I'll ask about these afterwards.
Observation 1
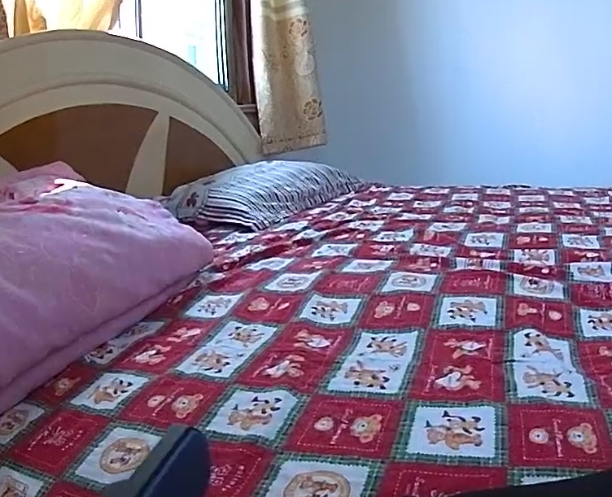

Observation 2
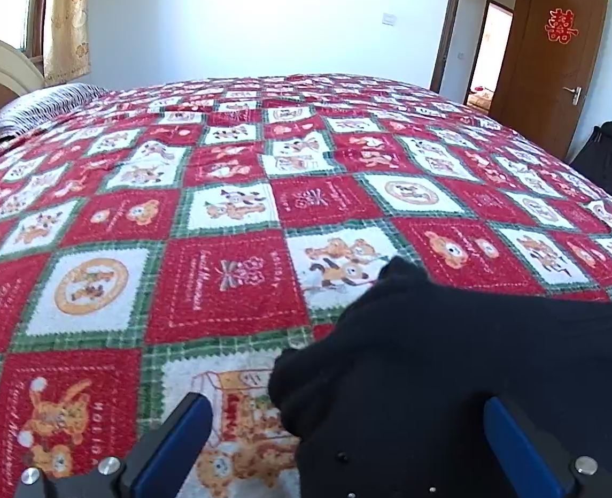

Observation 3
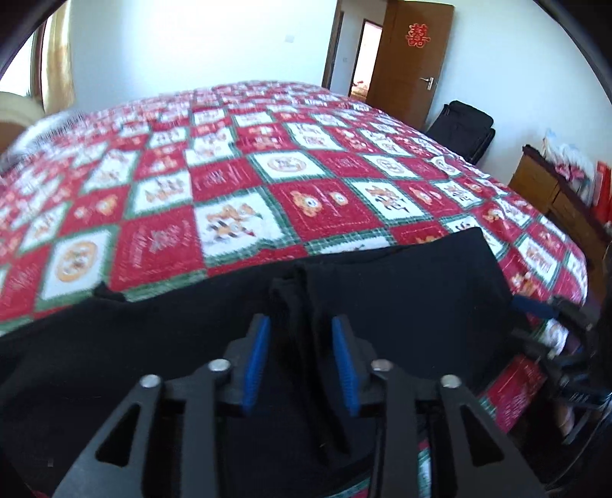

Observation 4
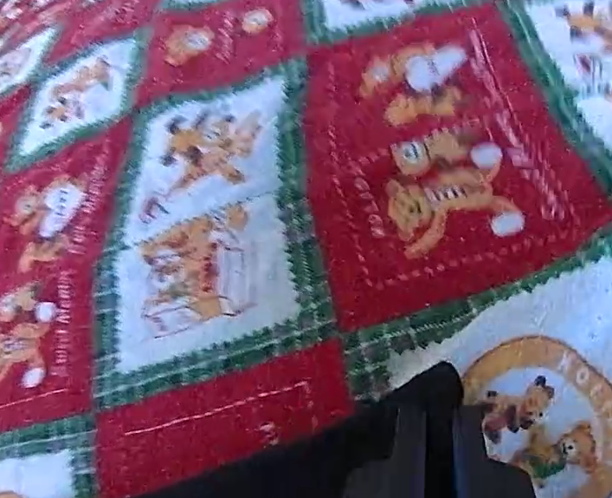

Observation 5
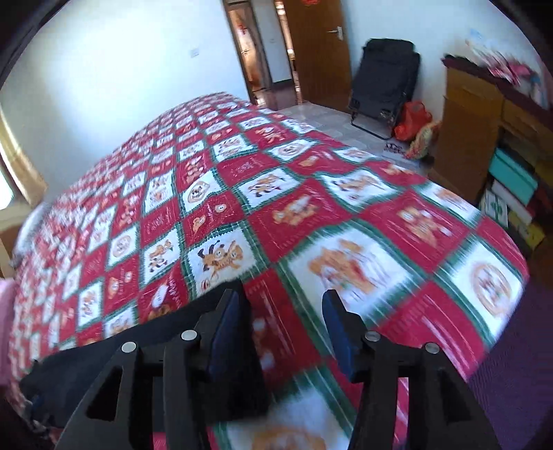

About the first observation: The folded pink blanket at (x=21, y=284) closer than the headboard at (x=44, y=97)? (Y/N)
Y
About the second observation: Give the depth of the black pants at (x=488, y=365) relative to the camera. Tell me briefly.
It's 9.7 centimeters away.
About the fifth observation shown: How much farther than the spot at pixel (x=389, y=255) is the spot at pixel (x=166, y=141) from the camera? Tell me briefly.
Approximately 50.5 centimeters.
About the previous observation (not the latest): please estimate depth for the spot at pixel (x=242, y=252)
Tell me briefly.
Depth: 19.6 centimeters.
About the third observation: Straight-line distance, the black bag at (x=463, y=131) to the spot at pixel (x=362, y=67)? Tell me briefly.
It's about 294.5 centimeters.
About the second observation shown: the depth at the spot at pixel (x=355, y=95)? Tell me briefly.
81.5 centimeters from the camera.
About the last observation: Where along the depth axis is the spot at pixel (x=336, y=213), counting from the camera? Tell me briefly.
Looks like 20.5 centimeters.
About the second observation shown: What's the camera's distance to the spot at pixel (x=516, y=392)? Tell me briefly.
Roughly 9.1 centimeters.
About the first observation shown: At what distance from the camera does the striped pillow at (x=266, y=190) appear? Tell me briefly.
About 132.4 centimeters from the camera.
